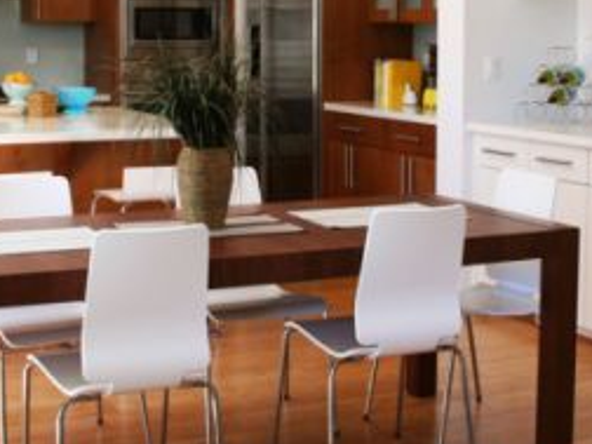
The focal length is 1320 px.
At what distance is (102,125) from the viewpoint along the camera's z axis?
244 inches

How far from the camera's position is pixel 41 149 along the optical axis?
19.8 feet

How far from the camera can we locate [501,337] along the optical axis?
5.70 meters

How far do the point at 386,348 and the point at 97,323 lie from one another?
0.89m

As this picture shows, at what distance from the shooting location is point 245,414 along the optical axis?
4613mm

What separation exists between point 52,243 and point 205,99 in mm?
595

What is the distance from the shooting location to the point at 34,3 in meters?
8.51

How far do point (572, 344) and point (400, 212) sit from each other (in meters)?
0.84

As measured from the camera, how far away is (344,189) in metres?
7.43

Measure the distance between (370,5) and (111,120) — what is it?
6.08ft

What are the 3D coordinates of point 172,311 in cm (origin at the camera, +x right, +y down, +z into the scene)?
(-31, 23, 340)

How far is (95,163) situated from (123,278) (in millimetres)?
2923

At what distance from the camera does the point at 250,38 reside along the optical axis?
8.35m

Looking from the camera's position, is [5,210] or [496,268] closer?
[5,210]

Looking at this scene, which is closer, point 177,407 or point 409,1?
point 177,407

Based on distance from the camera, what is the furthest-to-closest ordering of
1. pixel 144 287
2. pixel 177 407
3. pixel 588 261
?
pixel 588 261, pixel 177 407, pixel 144 287

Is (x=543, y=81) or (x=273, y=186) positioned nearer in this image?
(x=543, y=81)

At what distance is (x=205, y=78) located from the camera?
12.6 feet

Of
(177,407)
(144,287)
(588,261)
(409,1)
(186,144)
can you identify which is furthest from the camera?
(409,1)

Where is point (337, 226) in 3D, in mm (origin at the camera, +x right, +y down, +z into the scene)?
(128, 14, 4113)

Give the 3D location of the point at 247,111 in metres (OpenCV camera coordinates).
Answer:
(-0.14, -0.33, 3.94)

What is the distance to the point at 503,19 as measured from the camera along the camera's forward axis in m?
6.17

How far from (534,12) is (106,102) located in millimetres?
3343
